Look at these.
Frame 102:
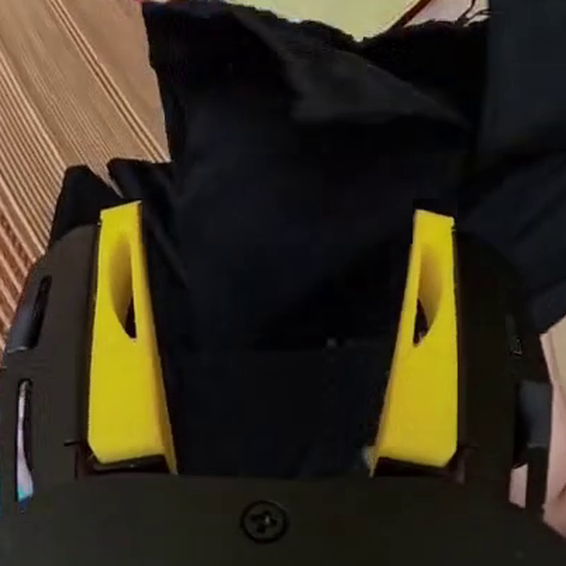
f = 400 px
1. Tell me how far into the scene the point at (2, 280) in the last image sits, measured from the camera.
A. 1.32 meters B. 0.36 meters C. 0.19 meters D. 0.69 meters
B.
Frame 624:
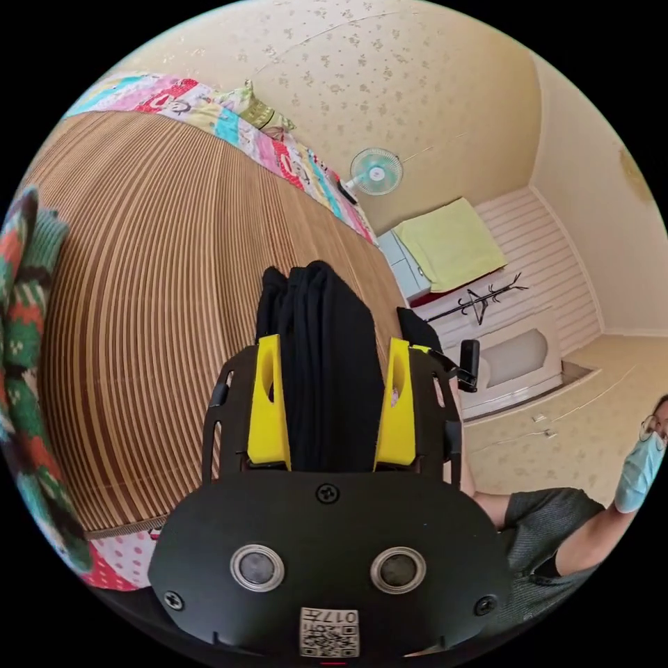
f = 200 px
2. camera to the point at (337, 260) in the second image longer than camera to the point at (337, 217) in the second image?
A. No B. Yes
A.
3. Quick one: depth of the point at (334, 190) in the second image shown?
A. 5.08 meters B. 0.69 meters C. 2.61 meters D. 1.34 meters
D.
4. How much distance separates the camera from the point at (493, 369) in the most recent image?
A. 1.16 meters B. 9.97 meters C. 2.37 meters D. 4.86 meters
C.
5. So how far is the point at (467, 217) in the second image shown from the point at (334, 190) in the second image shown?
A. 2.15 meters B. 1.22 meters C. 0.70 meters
A.
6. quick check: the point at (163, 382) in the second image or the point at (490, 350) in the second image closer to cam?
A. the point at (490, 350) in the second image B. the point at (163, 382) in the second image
B.
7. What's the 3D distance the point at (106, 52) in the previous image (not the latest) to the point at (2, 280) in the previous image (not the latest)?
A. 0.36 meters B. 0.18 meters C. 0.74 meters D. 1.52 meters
C.
